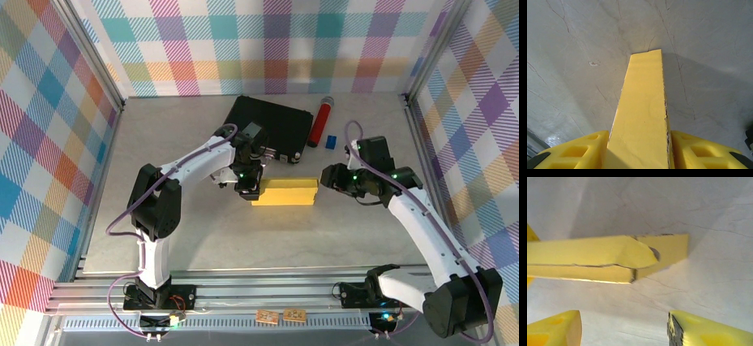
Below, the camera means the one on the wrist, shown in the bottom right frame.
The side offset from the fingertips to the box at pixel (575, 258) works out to 3 cm to the left.
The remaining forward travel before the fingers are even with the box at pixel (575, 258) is 6 cm.
